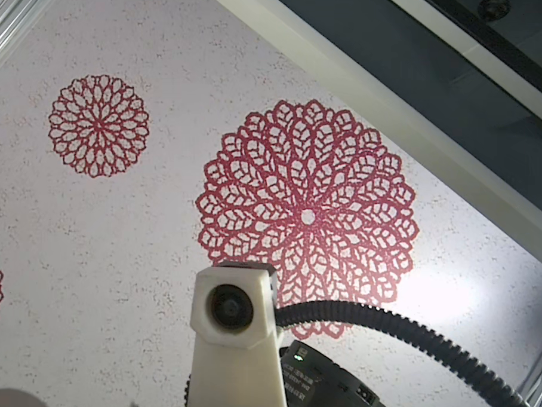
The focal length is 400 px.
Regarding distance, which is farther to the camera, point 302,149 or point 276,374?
point 302,149

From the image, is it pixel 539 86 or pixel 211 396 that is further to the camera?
pixel 539 86

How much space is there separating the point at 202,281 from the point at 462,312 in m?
0.732

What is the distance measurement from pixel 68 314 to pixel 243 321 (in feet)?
1.643

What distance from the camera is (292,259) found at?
0.730 m

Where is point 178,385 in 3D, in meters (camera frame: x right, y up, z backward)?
(-0.145, -0.275, -0.626)

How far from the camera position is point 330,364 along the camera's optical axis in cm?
26.6

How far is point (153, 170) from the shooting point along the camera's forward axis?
66.0 centimetres

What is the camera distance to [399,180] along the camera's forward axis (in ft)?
2.691

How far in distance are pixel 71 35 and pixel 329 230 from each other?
547 millimetres

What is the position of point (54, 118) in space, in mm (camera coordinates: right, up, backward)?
(-356, 139, -608)

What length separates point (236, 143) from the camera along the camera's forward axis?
0.721 m

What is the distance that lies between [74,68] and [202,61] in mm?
223

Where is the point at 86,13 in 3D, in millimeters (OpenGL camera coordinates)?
(-315, 315, -654)

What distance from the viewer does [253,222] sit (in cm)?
71.3

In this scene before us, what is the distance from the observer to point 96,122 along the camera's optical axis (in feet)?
2.080

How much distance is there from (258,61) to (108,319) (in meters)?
0.495

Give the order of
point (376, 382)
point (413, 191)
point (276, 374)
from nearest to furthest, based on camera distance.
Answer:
point (276, 374), point (376, 382), point (413, 191)

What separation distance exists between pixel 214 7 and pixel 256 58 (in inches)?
4.49

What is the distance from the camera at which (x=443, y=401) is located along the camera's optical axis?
0.795 meters

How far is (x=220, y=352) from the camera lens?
0.192m

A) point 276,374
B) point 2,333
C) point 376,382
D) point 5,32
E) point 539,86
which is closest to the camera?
point 276,374

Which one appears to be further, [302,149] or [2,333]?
[302,149]
